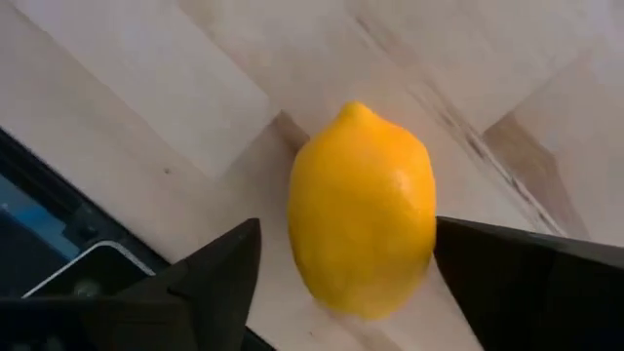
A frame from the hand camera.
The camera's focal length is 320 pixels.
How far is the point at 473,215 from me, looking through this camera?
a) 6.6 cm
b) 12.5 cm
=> b
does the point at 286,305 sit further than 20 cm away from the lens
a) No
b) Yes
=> a
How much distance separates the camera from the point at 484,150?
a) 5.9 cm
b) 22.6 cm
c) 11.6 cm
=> c
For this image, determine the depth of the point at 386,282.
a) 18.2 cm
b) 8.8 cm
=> b
